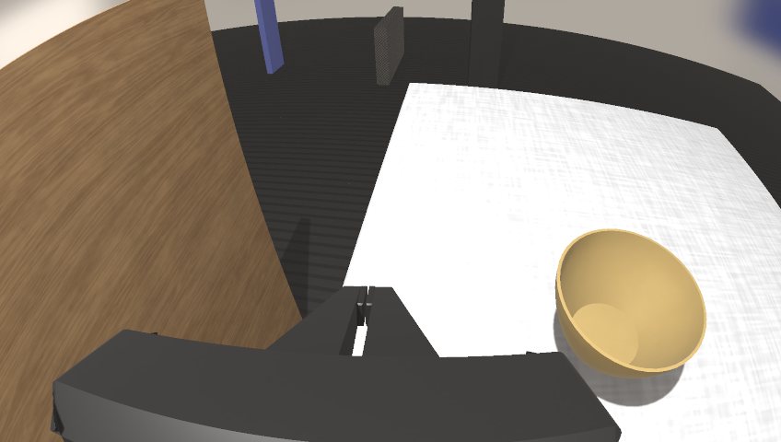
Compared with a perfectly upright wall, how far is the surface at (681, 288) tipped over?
about 17°
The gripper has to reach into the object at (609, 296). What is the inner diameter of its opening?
about 0.100 metres
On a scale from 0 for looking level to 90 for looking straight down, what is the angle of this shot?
about 43°
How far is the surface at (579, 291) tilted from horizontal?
about 58°
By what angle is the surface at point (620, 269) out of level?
about 63°
